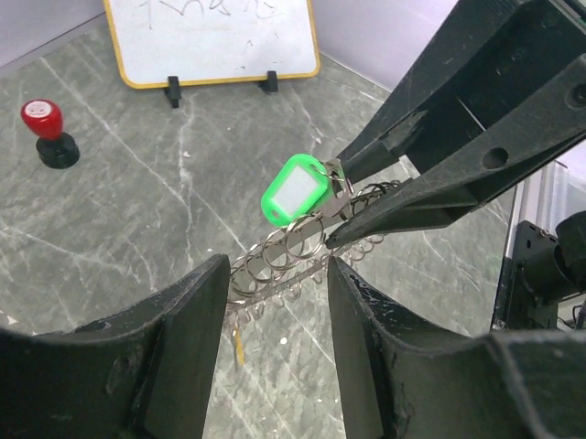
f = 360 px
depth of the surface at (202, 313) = 105mm
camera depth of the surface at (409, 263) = 469mm
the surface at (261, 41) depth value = 536mm
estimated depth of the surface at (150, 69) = 477mm
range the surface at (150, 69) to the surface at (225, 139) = 135mm
